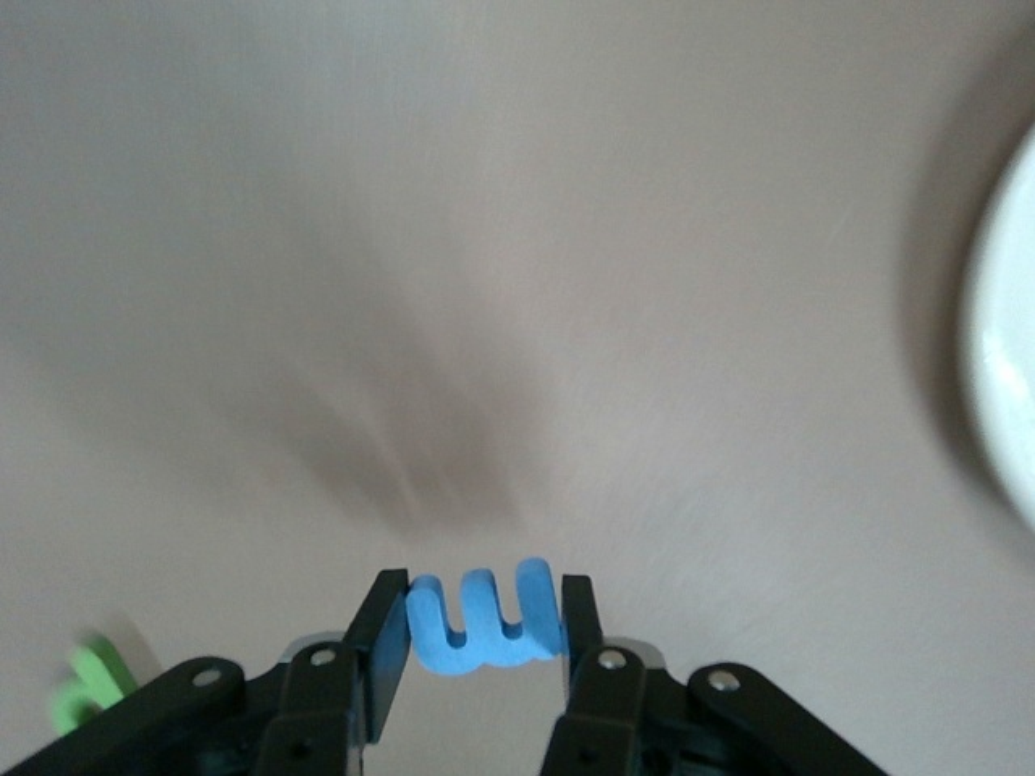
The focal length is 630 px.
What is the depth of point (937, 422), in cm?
20.8
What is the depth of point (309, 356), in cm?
19.1
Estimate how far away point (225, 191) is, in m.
0.18
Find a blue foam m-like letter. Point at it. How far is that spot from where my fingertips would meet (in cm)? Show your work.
Where the fingertips would meet: pixel (483, 631), depth ≈ 16.4 cm
Blue foam m-like letter: pixel (482, 616), depth ≈ 15.0 cm
Forward = object depth - fingertip depth = 15.0 - 16.4 = -1.4 cm
Right of the fingertips ≈ 0.1 cm
Down from the fingertips ≈ -0.9 cm
Total distance = √(forward² + right² + down²) = √((-1.4)² + 0.1² + (-0.9)²) = 1.7 cm
